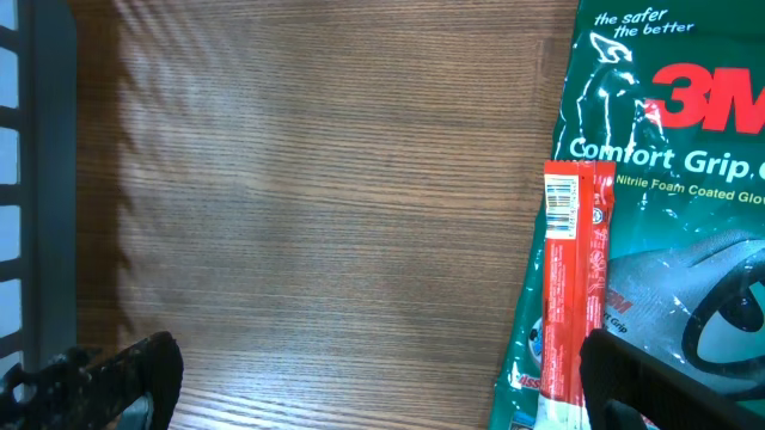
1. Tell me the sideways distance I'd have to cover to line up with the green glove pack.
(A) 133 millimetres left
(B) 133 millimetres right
B
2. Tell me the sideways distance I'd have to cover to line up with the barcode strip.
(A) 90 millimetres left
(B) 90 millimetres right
B
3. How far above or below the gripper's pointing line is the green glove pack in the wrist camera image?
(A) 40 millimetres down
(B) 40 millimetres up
B
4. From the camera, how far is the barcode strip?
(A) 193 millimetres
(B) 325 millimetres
A
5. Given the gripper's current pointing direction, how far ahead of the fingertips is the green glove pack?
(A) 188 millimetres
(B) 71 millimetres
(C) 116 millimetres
C
